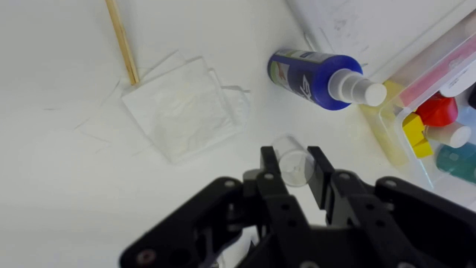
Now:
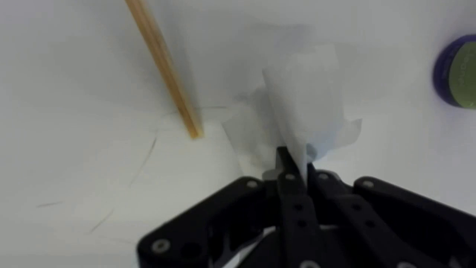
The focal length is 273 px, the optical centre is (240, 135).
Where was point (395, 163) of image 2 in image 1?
[250, 115]
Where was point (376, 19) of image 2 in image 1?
[244, 37]
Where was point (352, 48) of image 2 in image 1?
[231, 50]
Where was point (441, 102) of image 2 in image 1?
[276, 86]
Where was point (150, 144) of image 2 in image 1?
[115, 84]
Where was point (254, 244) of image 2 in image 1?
on the gripper
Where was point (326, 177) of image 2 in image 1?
on the gripper
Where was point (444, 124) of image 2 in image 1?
[277, 98]
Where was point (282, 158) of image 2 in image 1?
on the gripper
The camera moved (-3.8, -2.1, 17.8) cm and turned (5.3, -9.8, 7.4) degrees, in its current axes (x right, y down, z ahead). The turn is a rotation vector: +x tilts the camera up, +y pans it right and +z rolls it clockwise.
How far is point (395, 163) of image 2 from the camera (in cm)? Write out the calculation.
Match in image 1: (250, 115)
Lens distortion: small
Without the rotation = (250, 115) rotated by (-5.3, 9.8, -7.4) degrees = (296, 136)
Disparity in x = 296 - 395 = -99 px
Pixels from centre = 296 - 240 = 56 px
Depth = (focal length × move right - pixels from centre × move ahead) / disparity = (273 × (-3.8) - 56 × 17.8) / (-99) = (-1037.4 - 996.8) / (-99) = -2034.2 / (-99) = 20.5 cm
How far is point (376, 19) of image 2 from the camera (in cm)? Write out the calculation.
Match in image 1: (244, 37)
Lens distortion: small
Without the rotation = (244, 37) rotated by (-5.3, 9.8, -7.4) degrees = (279, 61)
Disparity in x = 279 - 376 = -97 px
Pixels from centre = 279 - 240 = 39 px
Depth = (focal length × move right - pixels from centre × move ahead) / disparity = (273 × (-3.8) - 39 × 17.8) / (-97) = (-1037.4 - 694.2) / (-97) = -1731.6 / (-97) = 17.9 cm
